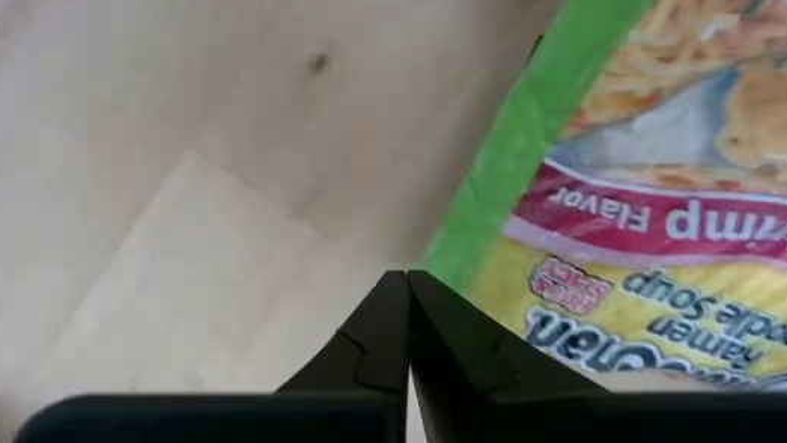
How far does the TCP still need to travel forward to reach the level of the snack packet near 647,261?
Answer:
Approximately 9 millimeters.
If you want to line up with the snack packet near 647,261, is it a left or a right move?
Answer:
Right.
